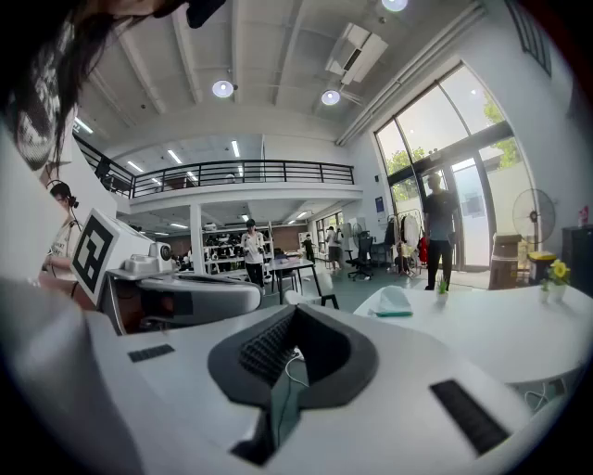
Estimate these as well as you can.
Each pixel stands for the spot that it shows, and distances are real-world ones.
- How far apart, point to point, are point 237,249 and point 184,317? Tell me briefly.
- It's about 4.02 meters.
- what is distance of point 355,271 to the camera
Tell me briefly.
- Depth: 3.58 meters.
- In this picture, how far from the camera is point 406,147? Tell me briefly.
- Depth: 2.82 meters.
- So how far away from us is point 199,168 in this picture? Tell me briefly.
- 3.36 meters, roughly.
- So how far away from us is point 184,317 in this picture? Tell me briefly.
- Close to 0.08 meters.
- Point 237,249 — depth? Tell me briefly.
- Roughly 3.76 meters.
